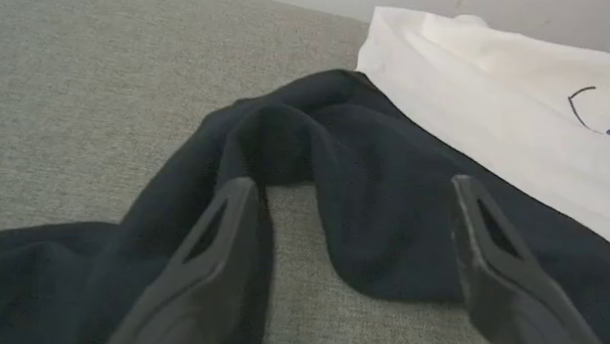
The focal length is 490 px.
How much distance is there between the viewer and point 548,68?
1.017 feet

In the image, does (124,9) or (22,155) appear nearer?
(22,155)

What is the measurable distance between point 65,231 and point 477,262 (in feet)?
0.487

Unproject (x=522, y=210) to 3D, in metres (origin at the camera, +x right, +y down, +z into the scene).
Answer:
(0.101, 0.019, 0.222)

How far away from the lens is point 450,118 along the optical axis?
0.268 metres

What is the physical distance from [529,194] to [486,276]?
0.584 feet

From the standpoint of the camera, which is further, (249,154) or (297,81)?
(297,81)

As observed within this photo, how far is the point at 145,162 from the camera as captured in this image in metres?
0.218

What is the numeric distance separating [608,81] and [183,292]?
0.329 metres

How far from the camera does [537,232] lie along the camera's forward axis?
0.211 metres

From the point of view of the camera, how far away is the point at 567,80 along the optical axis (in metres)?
0.307

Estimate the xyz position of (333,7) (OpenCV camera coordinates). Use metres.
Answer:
(0.030, -0.183, 0.537)

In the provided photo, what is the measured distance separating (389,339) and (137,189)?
0.369 feet

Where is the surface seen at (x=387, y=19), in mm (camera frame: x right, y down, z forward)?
(53, -99, 312)

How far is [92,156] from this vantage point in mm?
217

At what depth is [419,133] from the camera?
24.7cm

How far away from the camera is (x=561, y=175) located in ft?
0.824

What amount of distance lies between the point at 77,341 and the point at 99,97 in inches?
5.34

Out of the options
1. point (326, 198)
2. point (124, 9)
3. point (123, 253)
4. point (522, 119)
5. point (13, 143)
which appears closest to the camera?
point (123, 253)

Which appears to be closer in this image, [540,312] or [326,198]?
[540,312]

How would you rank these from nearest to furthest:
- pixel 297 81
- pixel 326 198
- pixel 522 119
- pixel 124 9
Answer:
pixel 326 198 < pixel 297 81 < pixel 522 119 < pixel 124 9

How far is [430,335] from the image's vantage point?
0.592 feet

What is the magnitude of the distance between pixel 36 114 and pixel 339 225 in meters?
0.145
